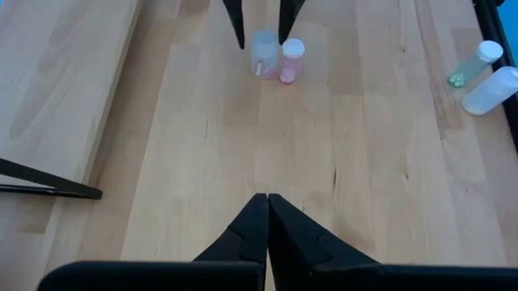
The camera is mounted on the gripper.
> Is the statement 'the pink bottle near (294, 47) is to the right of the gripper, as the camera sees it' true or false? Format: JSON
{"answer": "true"}
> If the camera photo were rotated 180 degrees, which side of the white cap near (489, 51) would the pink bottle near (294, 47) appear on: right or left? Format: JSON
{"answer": "right"}
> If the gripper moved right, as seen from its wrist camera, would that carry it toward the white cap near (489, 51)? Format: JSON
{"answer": "yes"}
